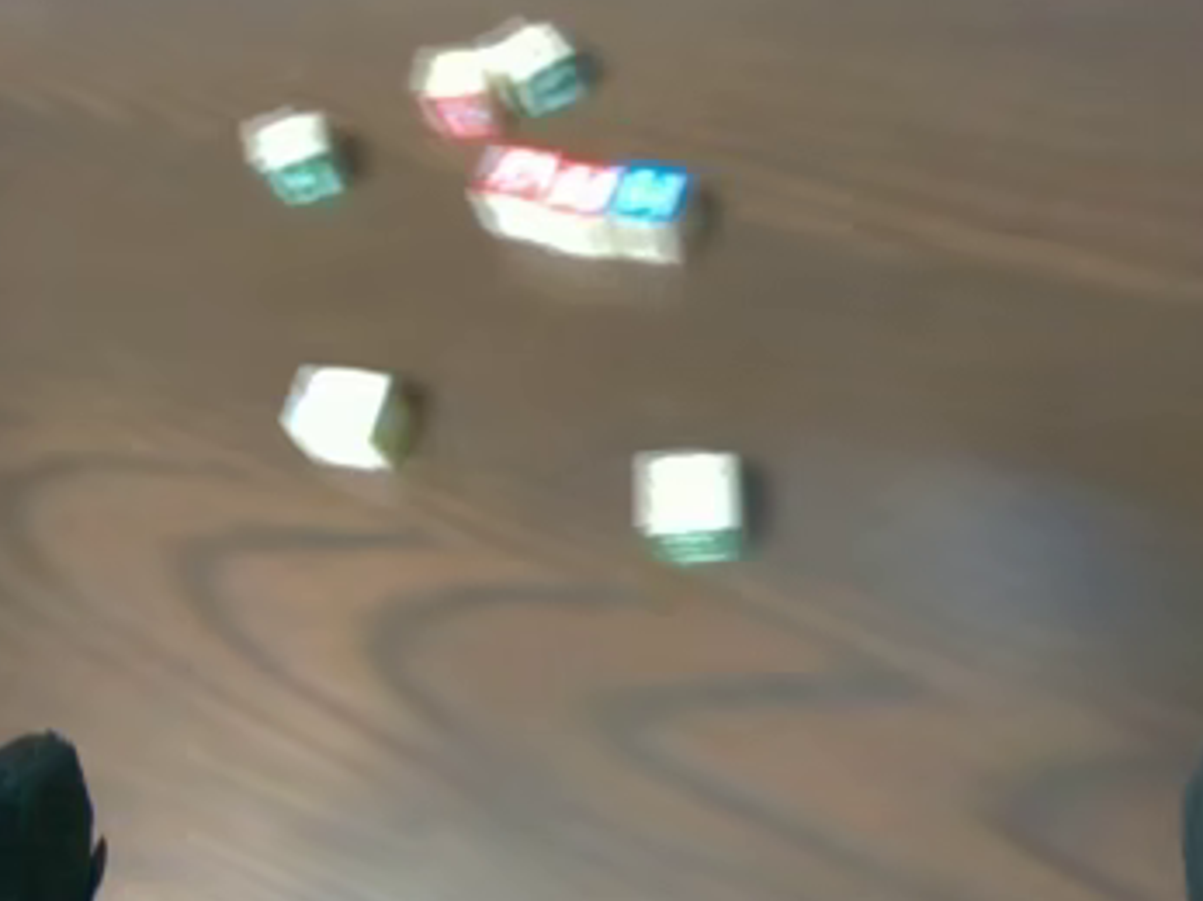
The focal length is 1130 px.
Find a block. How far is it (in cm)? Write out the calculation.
Position in the image: (289, 136)
Opposite edges: (278, 114), (308, 202)
Size in pixels = √((308 − 278)² + (202 − 114)²) = 93 px
Physical size ≈ 4.6 cm
Distance from the camera = focal length × physical size / size in pixels = 1130 × 4.6 / 93 = 55.9 cm
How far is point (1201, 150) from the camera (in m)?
0.48
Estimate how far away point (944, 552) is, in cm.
41.0
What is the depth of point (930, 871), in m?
0.36
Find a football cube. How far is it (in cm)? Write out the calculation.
Position in the image: (535, 64)
Opposite edges: (512, 22), (555, 108)
Size in pixels = √((555 − 512)² + (108 − 22)²) = 96 px
Physical size ≈ 4.8 cm
Distance from the camera = focal length × physical size / size in pixels = 1130 × 4.8 / 96 = 56.5 cm
